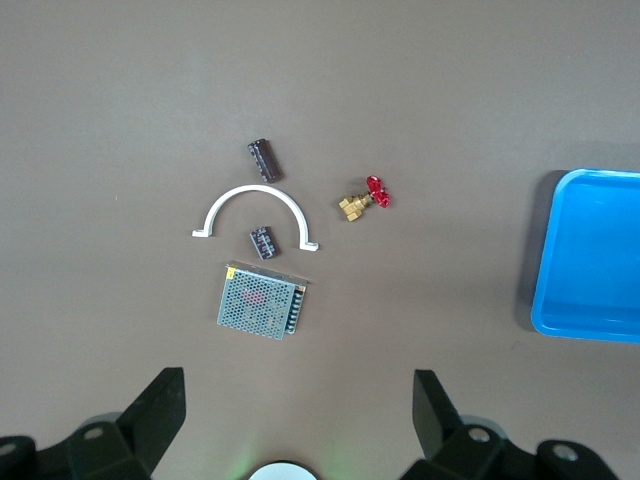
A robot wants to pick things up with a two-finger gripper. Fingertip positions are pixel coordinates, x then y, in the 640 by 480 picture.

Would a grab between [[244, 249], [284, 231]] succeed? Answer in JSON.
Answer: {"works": true}

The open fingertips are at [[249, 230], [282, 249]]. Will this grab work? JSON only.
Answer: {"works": true}

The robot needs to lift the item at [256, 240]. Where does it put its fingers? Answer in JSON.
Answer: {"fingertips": [[252, 247], [278, 235]]}

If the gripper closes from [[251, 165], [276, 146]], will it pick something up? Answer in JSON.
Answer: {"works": true}

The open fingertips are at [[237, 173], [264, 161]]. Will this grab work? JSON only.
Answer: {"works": false, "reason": "finger_hits_object"}

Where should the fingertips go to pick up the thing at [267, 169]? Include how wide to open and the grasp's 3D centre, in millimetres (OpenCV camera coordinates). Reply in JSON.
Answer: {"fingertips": [[253, 166], [279, 155]], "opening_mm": 46, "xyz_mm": [-88, -129, 603]}

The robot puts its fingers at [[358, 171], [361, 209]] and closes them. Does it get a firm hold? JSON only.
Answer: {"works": false, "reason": "slips"}

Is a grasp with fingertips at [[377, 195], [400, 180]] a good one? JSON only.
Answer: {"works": false, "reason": "finger_hits_object"}

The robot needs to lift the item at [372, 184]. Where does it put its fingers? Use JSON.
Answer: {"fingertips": [[365, 199], [388, 184]]}

